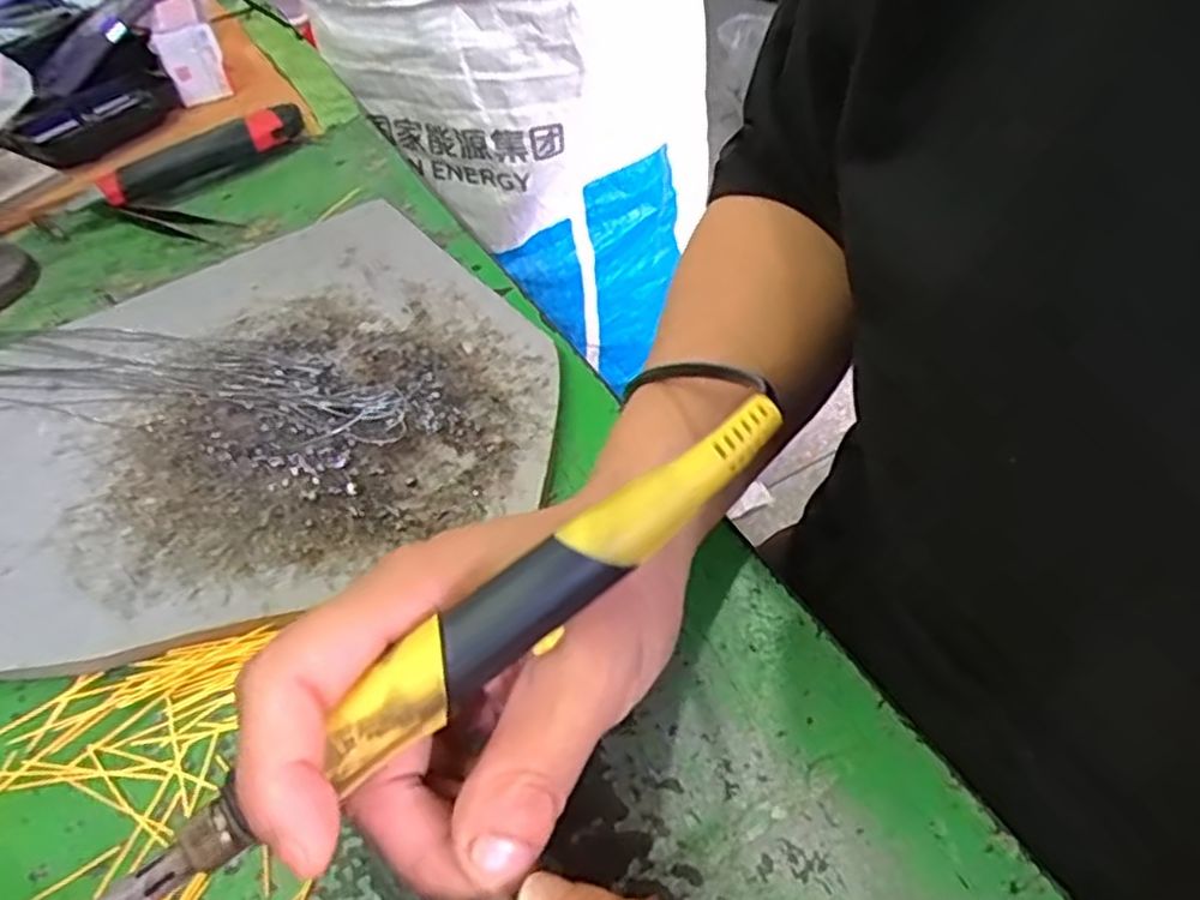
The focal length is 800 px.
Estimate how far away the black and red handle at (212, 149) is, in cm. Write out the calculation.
Opposite edges: (102, 196), (302, 116)
Physical size: about 14.2 cm
Size in pixels = sqrt((302 - 102)^2 + (196 - 116)^2) = 215 px
Distance from the camera = focal length * physical size / size in pixels = 800 * 14.2 / 215 = 52.8 cm
